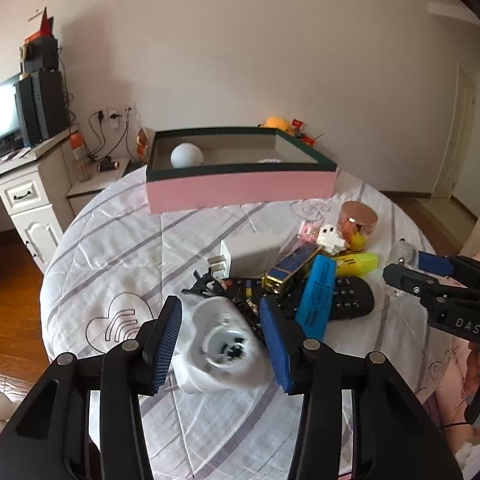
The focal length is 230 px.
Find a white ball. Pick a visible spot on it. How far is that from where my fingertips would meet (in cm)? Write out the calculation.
Where the fingertips would meet: pixel (218, 302), depth ≈ 13.1 cm
White ball: pixel (187, 155), depth ≈ 28.9 cm
Ahead = object depth - fingertip depth = 28.9 - 13.1 = 15.8 cm
Right of the fingertips ≈ -4.2 cm
Down from the fingertips ≈ -15.2 cm
Total distance = sqrt(ahead^2 + right^2 + down^2) = sqrt(15.8^2 + (-4.2)^2 + (-15.2)^2) = 22.3 cm
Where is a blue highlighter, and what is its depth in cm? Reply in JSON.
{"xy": [317, 295], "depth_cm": 15.9}
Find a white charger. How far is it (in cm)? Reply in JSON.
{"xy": [251, 255], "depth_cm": 18.8}
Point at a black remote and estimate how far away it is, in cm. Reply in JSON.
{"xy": [350, 299], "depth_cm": 17.0}
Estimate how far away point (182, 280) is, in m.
0.202
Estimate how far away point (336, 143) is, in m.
1.436
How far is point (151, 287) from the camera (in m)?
0.193
